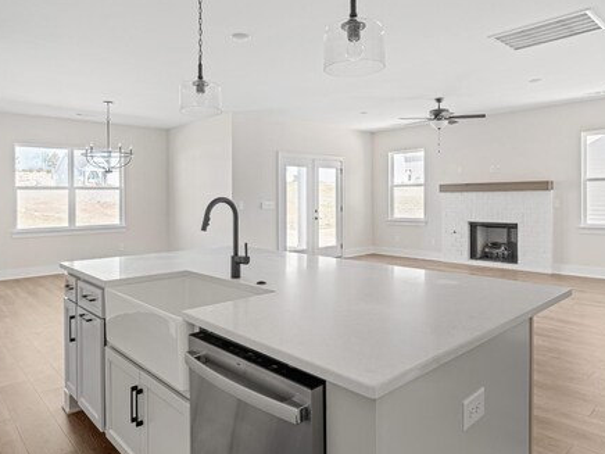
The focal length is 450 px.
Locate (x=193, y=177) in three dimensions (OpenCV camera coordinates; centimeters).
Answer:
(-193, -89, 806)

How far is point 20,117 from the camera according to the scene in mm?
7162

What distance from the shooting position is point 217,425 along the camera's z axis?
4.37ft

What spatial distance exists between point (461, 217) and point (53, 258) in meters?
7.02

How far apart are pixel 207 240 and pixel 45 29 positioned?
177 inches

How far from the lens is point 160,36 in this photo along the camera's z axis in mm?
3871

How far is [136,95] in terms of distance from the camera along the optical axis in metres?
5.98

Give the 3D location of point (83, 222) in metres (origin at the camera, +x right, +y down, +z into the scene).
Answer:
(-3.78, -0.07, 7.89)

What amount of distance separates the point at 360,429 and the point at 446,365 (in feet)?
1.02

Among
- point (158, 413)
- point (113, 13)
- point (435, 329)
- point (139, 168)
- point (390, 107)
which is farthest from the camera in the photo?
point (139, 168)

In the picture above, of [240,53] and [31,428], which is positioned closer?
[31,428]

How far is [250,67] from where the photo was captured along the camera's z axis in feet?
15.8

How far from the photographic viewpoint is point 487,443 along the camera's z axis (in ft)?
4.34

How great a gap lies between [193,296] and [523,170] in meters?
6.65

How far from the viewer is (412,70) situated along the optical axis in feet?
16.2

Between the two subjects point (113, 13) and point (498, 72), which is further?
point (498, 72)

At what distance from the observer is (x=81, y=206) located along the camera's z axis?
7845mm

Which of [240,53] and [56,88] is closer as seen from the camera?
[240,53]

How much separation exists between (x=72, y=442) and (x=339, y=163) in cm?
721

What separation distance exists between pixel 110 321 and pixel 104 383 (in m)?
0.33

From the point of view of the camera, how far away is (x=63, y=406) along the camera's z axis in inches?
109

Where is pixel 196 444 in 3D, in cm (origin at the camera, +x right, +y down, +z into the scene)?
(-34, 69, 145)

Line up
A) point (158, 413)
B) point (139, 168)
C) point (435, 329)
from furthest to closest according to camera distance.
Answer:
point (139, 168)
point (158, 413)
point (435, 329)
